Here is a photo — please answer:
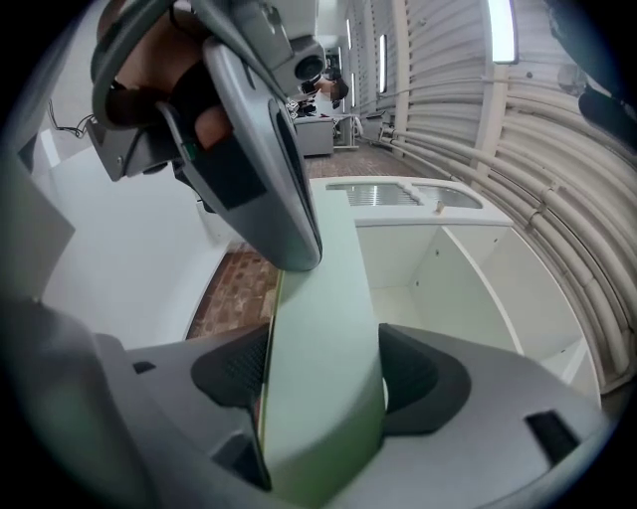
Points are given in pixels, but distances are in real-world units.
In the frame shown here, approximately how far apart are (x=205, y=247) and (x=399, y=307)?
0.831 meters

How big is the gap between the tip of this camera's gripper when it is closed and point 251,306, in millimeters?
514

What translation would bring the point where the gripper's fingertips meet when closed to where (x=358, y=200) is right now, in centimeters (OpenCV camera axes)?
(10.3, -19.1, 26.4)

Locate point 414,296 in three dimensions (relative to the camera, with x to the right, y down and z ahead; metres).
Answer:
(0.285, 0.133, 0.409)

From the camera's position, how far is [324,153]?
216.8cm

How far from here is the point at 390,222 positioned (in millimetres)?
288

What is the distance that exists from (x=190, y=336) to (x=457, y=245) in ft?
2.868

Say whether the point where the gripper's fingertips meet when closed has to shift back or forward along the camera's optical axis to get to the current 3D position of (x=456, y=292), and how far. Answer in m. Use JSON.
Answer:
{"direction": "forward", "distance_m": 0.136}

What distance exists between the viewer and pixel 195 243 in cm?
54.4

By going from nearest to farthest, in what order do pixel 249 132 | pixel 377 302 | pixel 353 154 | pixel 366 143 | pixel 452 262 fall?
pixel 249 132
pixel 452 262
pixel 377 302
pixel 353 154
pixel 366 143

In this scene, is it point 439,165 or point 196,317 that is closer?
point 196,317

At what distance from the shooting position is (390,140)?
2.087m

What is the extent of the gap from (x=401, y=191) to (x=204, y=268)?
812 mm

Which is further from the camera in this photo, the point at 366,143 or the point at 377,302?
the point at 366,143

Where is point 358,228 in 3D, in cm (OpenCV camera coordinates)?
(7.6, -5.2, 29.7)

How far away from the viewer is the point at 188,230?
50.2 cm

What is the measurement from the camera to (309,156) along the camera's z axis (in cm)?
226.3

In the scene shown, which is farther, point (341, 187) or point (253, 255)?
point (253, 255)

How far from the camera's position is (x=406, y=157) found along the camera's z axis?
1.952m

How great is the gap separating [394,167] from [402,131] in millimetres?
691

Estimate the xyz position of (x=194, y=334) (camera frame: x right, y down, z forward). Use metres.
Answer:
(-0.492, 0.315, 0.438)

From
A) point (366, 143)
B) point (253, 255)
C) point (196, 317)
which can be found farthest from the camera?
point (366, 143)

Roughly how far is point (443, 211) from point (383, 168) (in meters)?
1.757

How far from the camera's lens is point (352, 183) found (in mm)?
458

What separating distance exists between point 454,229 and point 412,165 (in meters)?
2.175

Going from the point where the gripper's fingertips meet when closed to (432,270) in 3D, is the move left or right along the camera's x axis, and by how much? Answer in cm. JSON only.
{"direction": "right", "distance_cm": 28.4}

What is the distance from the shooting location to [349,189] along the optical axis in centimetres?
43.2
